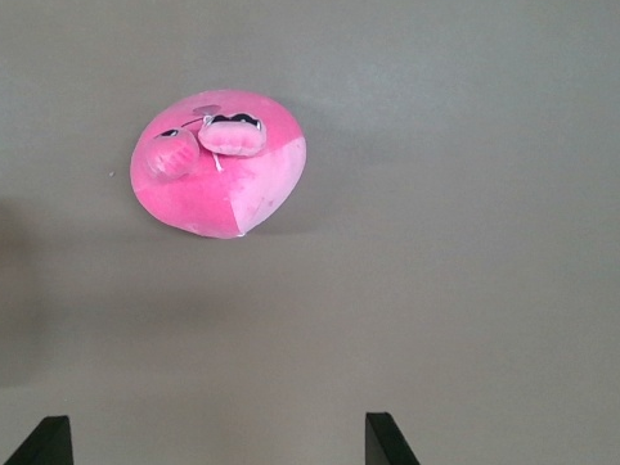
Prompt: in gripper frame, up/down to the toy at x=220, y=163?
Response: 9.7 cm up

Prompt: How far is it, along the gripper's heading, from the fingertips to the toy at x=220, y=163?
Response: 30.2 cm

